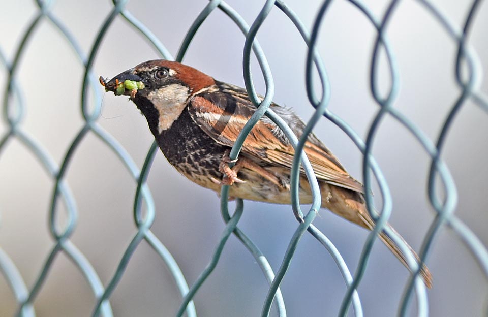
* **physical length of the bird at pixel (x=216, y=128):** 15.0 centimetres
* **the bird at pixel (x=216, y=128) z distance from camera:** 36.1 centimetres
